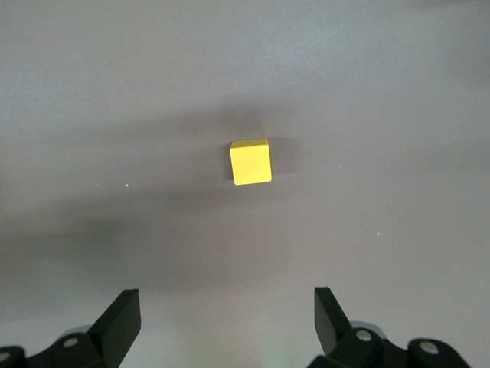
What's the left-right separation from the fingertips to the yellow block (cm)? Approximately 1.8 cm right.
Looking down the gripper's axis, how far ahead of the tips is the yellow block (cm)? Around 22.8 cm forward.
